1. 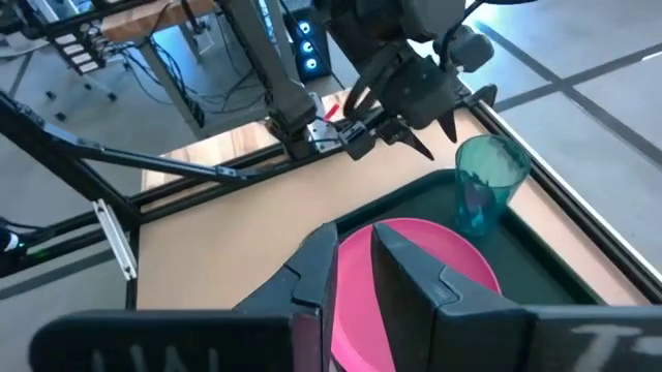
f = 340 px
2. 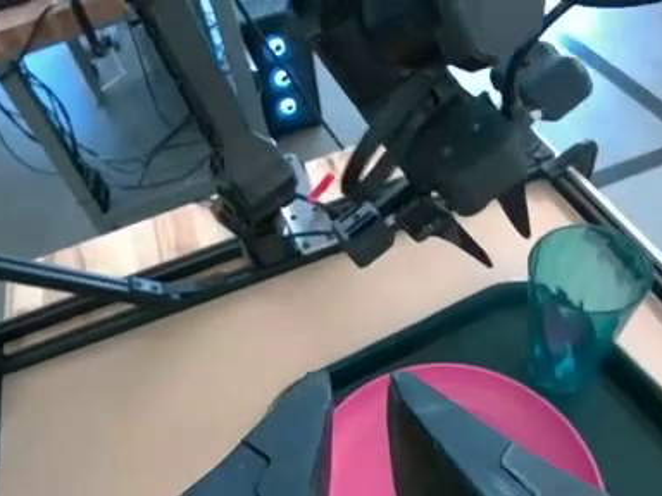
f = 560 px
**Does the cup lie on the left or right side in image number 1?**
Right

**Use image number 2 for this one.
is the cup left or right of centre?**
Right

